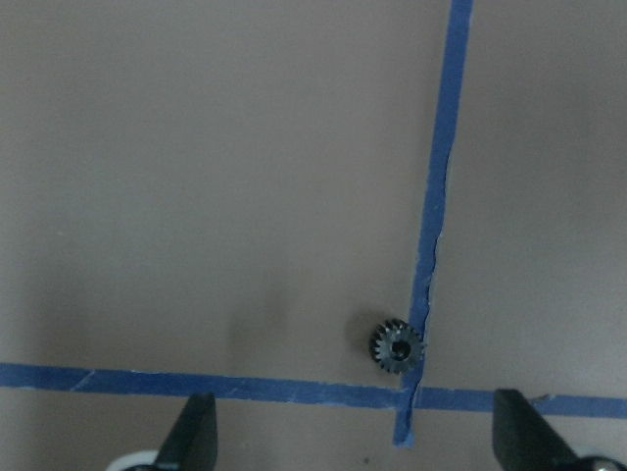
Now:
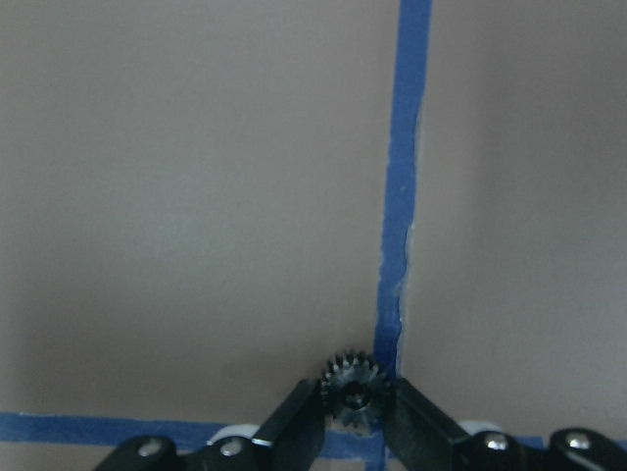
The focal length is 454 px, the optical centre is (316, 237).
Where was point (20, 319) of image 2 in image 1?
[141, 292]
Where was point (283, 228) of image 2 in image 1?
[348, 231]
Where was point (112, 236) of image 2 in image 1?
[220, 231]
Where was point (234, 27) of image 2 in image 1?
[323, 83]
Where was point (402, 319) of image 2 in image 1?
[430, 303]
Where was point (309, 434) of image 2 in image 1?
on the gripper
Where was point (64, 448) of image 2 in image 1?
[167, 396]
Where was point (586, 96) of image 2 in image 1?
[562, 150]
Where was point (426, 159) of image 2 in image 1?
[453, 187]
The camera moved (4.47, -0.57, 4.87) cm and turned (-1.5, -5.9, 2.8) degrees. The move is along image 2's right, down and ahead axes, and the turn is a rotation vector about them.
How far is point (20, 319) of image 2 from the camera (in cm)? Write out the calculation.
In image 1: (141, 292)
Lens distortion: small
With the camera's turn undone = (141, 292) rotated by (1.5, 5.9, -2.8) degrees = (196, 285)
Disparity in x = 196 - 20 = 176 px
Pixels from centre = 196 - 316 = -120 px
Depth = (focal length * move right - pixels from centre * move ahead) / disparity = (454 * 4.47 - (-120) * 4.87) / 176 = (2029.38 - (-584.4)) / 176 = 2613.78 / 176 = 14.9 cm
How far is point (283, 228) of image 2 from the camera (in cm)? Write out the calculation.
In image 1: (348, 231)
Lens distortion: small
With the camera's turn undone = (348, 231) rotated by (1.5, 5.9, -2.8) degrees = (395, 216)
Disparity in x = 395 - 283 = 112 px
Pixels from centre = 395 - 316 = 79 px
Depth = (focal length * move right - pixels from centre * move ahead) / disparity = (454 * 4.47 - 79 * 4.87) / 112 = (2029.38 - 384.73) / 112 = 1644.65 / 112 = 14.7 cm
